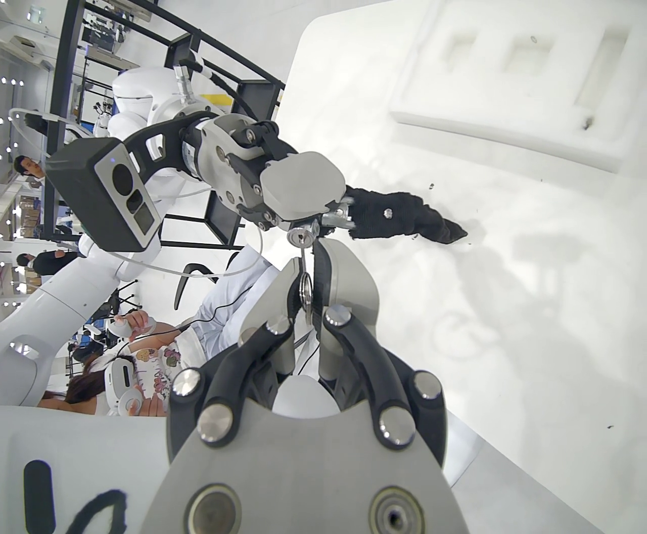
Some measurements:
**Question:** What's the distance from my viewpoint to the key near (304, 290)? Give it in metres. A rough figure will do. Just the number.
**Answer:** 0.11

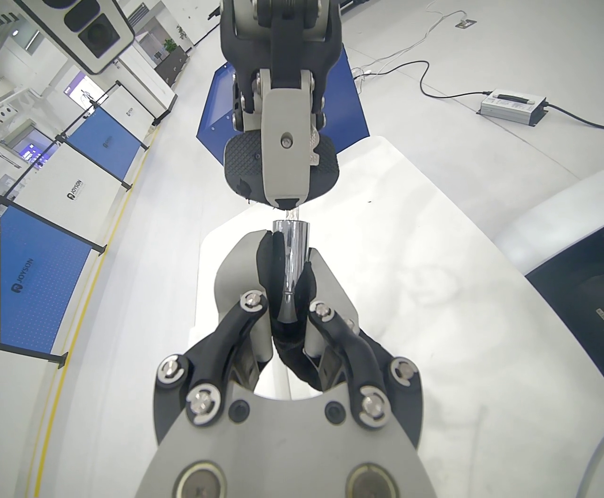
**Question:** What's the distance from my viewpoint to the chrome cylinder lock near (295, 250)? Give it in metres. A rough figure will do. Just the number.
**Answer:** 0.11

